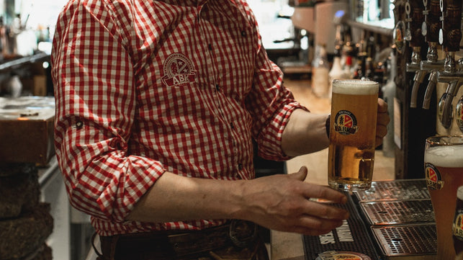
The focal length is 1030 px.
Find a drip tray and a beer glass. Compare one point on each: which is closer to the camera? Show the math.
Drip tray: at (394, 190), depth ~ 228.9 cm
Beer glass: at (352, 134), depth ~ 171.4 cm
Compare the depths: 171.4 < 228.9
Closer: beer glass
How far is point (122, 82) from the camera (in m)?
1.737
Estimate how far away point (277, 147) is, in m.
2.105
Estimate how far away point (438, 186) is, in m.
1.683
